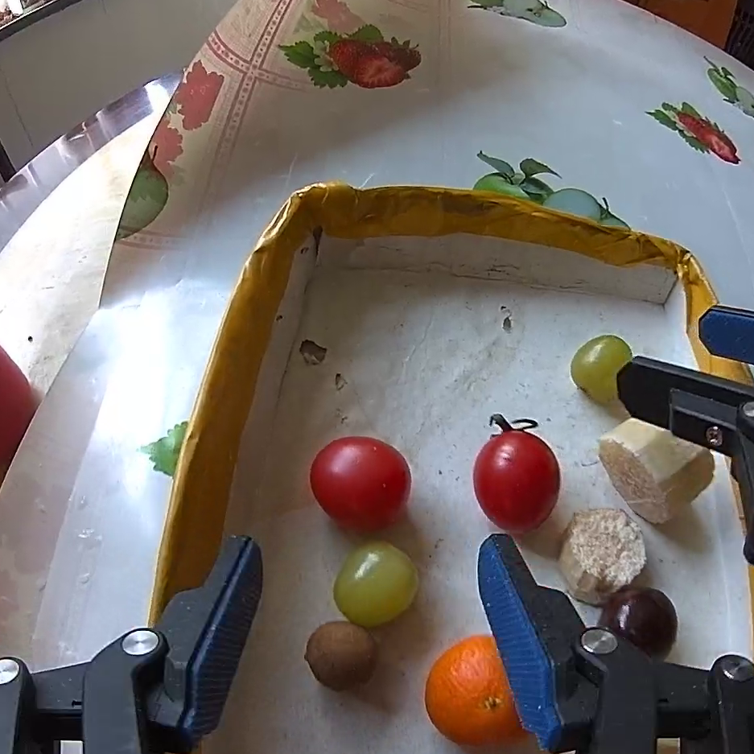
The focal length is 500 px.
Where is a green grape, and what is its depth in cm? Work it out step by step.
Location: (377, 582)
Edge pixels: (341, 566), (409, 604)
Apparent size = sqrt((409 - 341)^2 + (604 - 566)^2) = 78 px
True size ≈ 2.2 cm
Distance from the camera = focal length * true size / apparent size = 500 * 2.2 / 78 = 14.1 cm
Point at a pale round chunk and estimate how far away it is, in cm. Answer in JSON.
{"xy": [601, 557], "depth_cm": 13.6}
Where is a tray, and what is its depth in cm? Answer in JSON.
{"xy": [449, 310], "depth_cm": 19.9}
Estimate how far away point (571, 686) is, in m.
0.068
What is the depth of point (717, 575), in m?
0.143
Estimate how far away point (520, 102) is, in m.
0.243
